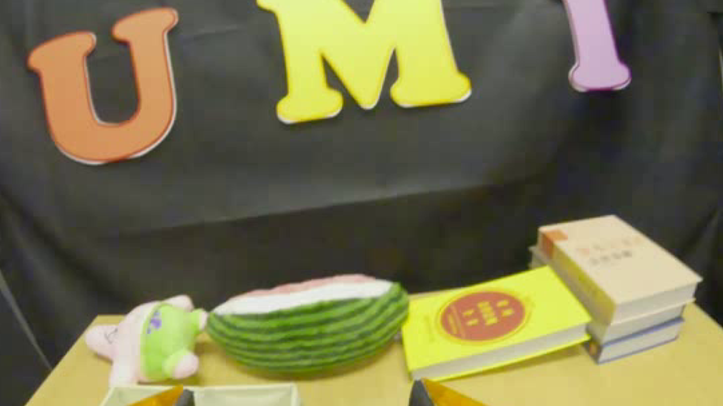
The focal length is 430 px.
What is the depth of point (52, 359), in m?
0.97
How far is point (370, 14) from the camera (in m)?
0.65
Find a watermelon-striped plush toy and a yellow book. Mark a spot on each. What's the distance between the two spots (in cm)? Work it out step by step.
Watermelon-striped plush toy: at (298, 327), depth ≈ 54.3 cm
Yellow book: at (477, 327), depth ≈ 57.1 cm
Offset across the image ≈ 26.0 cm
Depth offset = 57.1 - 54.3 = 2.8 cm
Straight-line distance = √(offset across the image² + depth offset²) = √(26.0² + 2.8²) = 26.2 cm
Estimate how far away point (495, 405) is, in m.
0.48
